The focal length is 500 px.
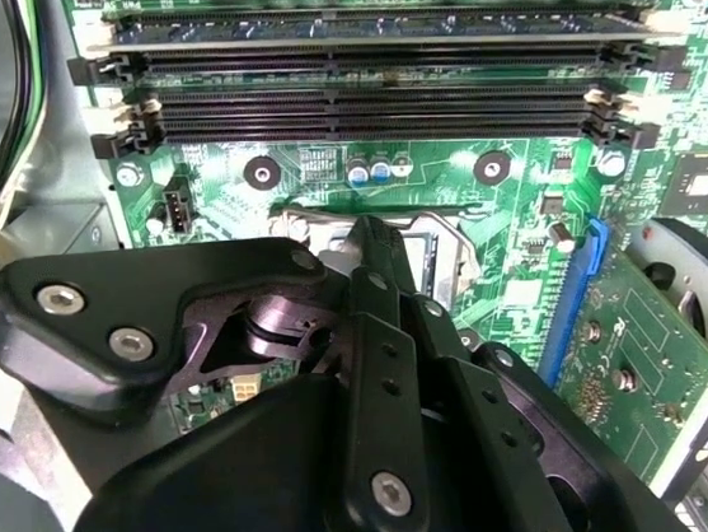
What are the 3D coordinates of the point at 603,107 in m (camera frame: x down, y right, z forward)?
(-0.044, 0.070, 0.143)

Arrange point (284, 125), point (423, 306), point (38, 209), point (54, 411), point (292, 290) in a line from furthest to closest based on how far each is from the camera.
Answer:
1. point (38, 209)
2. point (284, 125)
3. point (423, 306)
4. point (292, 290)
5. point (54, 411)

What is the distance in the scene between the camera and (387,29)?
0.384ft

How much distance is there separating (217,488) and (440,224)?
0.128 m

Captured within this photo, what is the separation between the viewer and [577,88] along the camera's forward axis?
0.146 meters

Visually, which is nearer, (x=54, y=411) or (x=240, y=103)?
(x=54, y=411)

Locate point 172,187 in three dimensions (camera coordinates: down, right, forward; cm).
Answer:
(-2.4, -5.7, 15.6)

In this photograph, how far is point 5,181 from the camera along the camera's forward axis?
14.9 cm

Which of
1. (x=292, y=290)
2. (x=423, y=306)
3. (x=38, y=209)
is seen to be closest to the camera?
(x=292, y=290)

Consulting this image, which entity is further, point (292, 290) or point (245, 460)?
point (292, 290)

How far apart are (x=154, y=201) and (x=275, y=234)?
0.137ft

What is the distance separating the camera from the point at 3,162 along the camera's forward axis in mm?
144

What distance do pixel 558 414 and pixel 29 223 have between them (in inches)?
6.57

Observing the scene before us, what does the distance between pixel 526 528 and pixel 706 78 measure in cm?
14.9

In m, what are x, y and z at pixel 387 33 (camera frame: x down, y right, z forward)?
(-0.052, 0.007, 0.114)

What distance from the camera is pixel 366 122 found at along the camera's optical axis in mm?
149

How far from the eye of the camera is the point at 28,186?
16.9 cm

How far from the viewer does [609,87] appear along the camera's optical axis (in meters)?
0.142

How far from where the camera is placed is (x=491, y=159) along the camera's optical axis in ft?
0.537

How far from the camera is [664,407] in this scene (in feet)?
0.453

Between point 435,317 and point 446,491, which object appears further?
point 435,317

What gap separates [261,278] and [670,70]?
11.7cm

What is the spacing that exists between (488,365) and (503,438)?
31 mm
